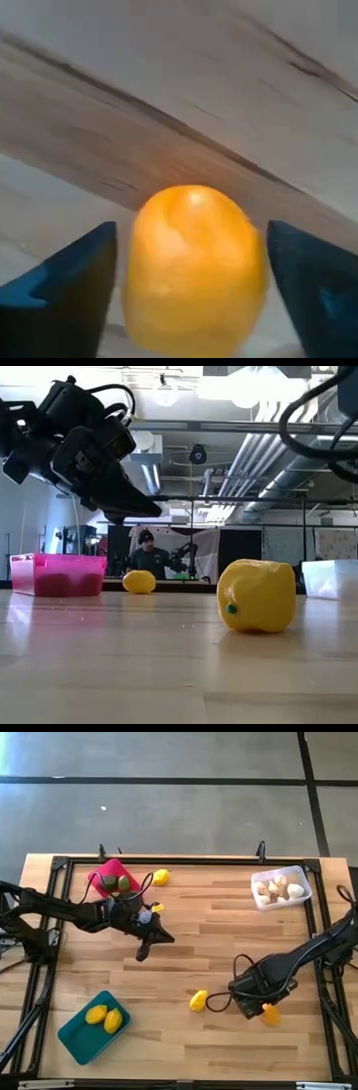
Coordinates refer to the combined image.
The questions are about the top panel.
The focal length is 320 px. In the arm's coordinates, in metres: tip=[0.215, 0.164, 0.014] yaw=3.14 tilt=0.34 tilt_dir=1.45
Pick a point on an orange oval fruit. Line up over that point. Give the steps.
Orange oval fruit: at (191, 263)
Where the gripper would land: (199, 234)
Gap right in the picture ≈ -0.003 m
Gap up in the picture ≈ 0.004 m
Picture right, in the arm's axes = (cos(yaw), sin(yaw)) = (cos(3.14), sin(3.14)) = (-1.000, 0.002)
Picture up, in the arm's axes = (-sin(yaw), cos(yaw)) = (-0.002, -1.000)
Move = gap right × picture right + gap up × picture up = -0.003 × (-1.000, 0.002) + 0.004 × (-0.002, -1.000) = (0.003, -0.004) m
New position = tip + move = (0.215, 0.164) + (0.003, -0.004) = (0.218, 0.160) m
Length of the move = √(0.003² + (-0.004)²) = 0.005 m
Lined up already (within 0.02 m)? 0.005 < 0.02, so yes
